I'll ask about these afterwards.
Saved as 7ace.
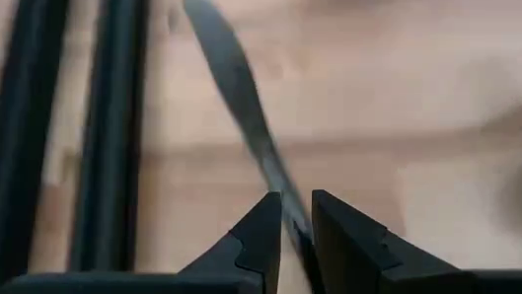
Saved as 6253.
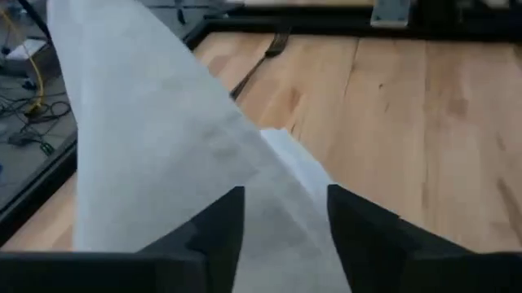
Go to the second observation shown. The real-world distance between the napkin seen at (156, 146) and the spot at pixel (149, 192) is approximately 0.8 inches.
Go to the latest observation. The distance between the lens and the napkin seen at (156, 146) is 4.8 inches.
